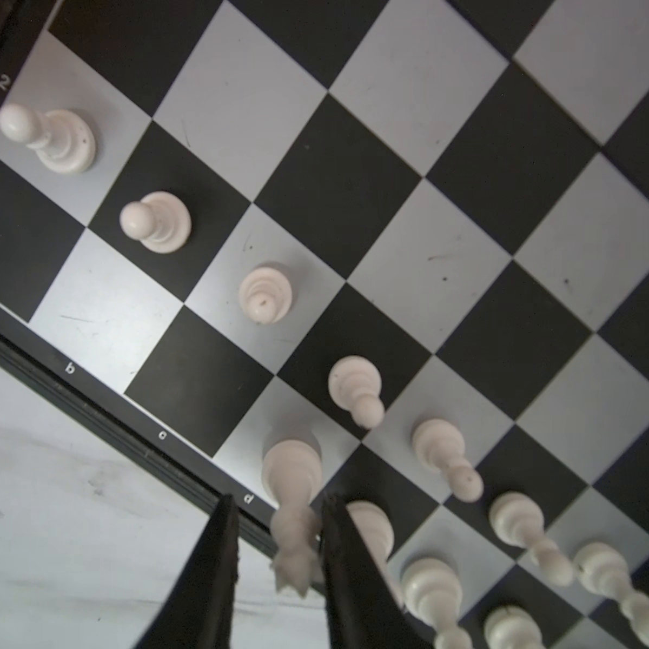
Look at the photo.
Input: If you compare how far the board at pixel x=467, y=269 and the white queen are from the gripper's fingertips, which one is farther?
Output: the board
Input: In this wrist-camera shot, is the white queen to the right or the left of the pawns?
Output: left
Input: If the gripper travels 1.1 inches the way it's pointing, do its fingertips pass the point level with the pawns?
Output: yep
